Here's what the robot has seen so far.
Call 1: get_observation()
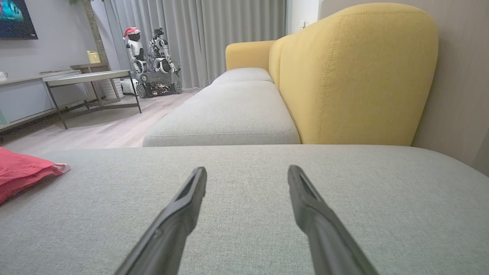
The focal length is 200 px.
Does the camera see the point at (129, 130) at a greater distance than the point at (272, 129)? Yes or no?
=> Yes
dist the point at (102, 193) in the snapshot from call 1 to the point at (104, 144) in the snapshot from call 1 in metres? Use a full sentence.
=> The actual distance between the point at (102, 193) in the snapshot from call 1 and the point at (104, 144) in the snapshot from call 1 is close to 1.47m.
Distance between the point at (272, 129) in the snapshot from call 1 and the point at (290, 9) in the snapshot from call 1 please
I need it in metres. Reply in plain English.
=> Straight-line distance, the point at (272, 129) in the snapshot from call 1 to the point at (290, 9) in the snapshot from call 1: 2.97m.
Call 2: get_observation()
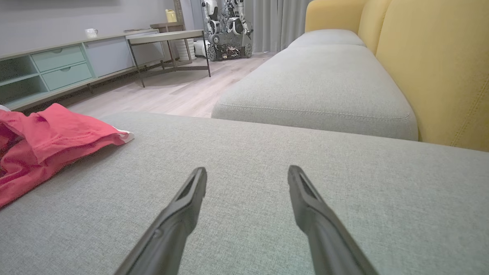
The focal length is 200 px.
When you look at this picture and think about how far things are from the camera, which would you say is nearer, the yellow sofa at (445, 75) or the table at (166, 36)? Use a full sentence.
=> The nearer to the camera, of the yellow sofa at (445, 75) and the table at (166, 36), is the yellow sofa.
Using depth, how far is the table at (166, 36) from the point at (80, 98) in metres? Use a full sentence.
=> The estimated distance from the point at (80, 98) to the table at (166, 36) is 1.09m.
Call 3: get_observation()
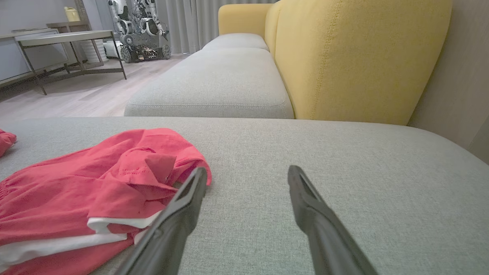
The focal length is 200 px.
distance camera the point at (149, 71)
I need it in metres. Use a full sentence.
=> The distance between the lens and the point at (149, 71) is 2.51m.
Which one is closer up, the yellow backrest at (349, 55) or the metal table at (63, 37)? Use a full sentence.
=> In the depth comparison of the yellow backrest at (349, 55) and the metal table at (63, 37), the closer one is the yellow backrest.
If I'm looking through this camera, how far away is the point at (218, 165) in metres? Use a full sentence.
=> The point at (218, 165) has a depth from the camera of 0.28m.
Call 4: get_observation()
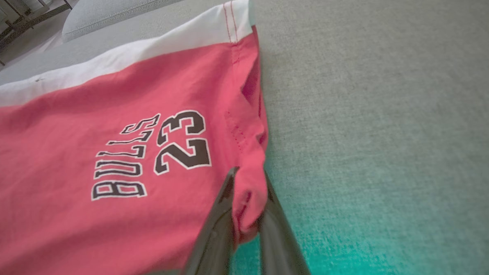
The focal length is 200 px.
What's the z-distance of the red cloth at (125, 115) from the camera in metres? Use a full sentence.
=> Relative to the camera, the red cloth at (125, 115) sits at a depth of 0.13m.
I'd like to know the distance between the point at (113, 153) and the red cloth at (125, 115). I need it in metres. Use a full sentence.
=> distance from the point at (113, 153) to the red cloth at (125, 115) is roughly 0.03m
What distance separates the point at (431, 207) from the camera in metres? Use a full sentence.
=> Seen from the camera, the point at (431, 207) lies at a depth of 0.08m.
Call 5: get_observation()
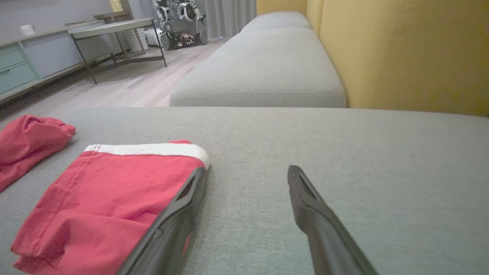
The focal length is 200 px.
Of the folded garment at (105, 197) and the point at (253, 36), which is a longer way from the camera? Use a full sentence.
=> Of the folded garment at (105, 197) and the point at (253, 36), the more remote from the camera is the point at (253, 36).
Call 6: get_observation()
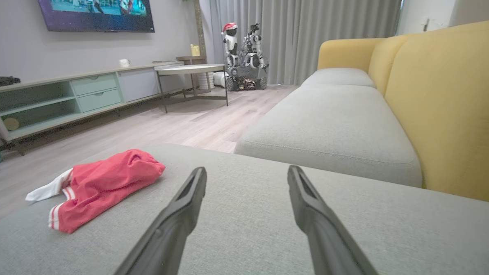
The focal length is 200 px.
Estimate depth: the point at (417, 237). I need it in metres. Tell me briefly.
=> The point at (417, 237) is at a depth of 0.25m.
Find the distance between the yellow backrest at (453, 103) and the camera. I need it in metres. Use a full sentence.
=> In camera coordinates, the yellow backrest at (453, 103) has a depth of 0.48m.
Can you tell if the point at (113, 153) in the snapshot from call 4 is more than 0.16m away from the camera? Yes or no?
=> No
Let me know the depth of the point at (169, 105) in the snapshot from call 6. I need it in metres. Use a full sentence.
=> Relative to the camera, the point at (169, 105) in the snapshot from call 6 sits at a depth of 2.71m.
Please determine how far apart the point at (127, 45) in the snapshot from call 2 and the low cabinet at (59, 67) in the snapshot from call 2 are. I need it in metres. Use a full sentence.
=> Going straight from the point at (127, 45) in the snapshot from call 2 to the low cabinet at (59, 67) in the snapshot from call 2 covers 0.78m.
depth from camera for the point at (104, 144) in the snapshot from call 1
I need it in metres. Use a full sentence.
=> The distance from the camera to the point at (104, 144) in the snapshot from call 1 is 1.52m.
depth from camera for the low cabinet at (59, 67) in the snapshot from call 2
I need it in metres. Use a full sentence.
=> The low cabinet at (59, 67) in the snapshot from call 2 appears at a camera distance of 1.72m.
